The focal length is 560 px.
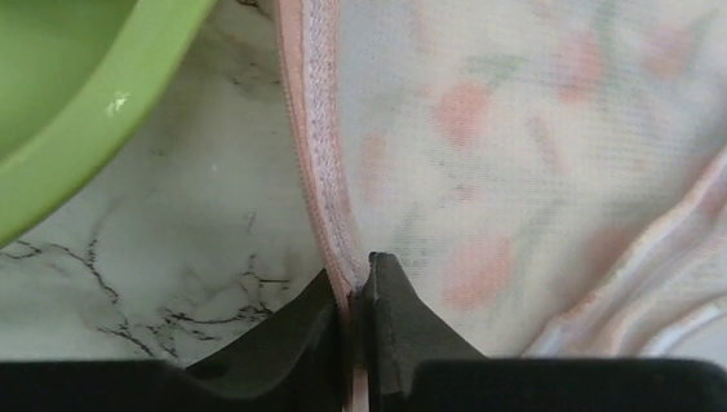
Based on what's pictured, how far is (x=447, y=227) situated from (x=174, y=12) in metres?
0.12

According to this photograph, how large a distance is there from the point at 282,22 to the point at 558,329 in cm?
13.5

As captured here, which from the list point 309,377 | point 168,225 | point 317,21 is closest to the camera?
point 309,377

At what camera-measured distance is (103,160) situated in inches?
3.00

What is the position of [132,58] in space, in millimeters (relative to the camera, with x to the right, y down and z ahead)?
(-31, -20, 77)

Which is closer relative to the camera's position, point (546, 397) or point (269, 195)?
point (546, 397)

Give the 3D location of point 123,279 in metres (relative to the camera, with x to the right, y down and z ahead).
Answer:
(-0.063, 0.019, 0.150)

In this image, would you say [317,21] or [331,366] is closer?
[331,366]

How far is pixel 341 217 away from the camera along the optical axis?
0.439ft

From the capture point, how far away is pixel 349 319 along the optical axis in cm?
10.9

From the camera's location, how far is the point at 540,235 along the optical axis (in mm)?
193

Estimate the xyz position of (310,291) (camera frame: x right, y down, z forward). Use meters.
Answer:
(-0.010, 0.017, 0.112)

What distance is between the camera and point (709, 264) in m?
0.21

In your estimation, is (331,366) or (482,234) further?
(482,234)

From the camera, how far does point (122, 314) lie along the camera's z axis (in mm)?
149

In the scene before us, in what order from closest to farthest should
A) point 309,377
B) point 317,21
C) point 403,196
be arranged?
point 309,377 < point 317,21 < point 403,196

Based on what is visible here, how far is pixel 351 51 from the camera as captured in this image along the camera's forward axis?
0.559 ft

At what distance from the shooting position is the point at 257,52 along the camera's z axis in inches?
6.41

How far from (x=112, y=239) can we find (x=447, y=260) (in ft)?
0.32

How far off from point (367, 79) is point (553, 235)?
0.281ft

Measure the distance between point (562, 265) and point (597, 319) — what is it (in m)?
0.02

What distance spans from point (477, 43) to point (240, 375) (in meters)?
0.15

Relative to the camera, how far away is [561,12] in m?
0.20
